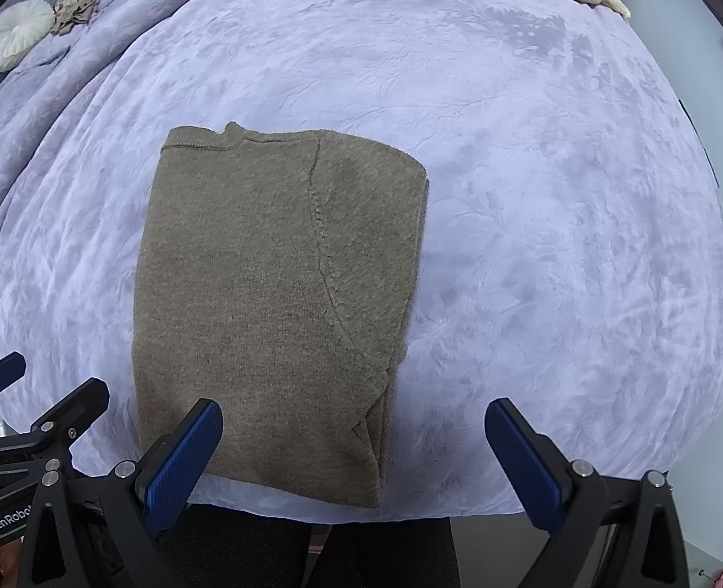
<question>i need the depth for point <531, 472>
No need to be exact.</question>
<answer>69 mm</answer>
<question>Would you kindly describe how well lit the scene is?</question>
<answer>Bright and fairly even</answer>
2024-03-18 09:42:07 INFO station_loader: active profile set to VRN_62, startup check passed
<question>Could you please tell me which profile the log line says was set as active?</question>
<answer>The log line says the active profile was set to VRN_62.</answer>
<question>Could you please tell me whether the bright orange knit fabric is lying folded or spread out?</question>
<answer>The knit fabric is actually greyish-brown rather than bright orange, and it is lying folded.</answer>
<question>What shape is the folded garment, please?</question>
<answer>Roughly rectangular</answer>
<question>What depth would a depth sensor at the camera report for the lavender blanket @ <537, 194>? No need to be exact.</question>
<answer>241 mm</answer>
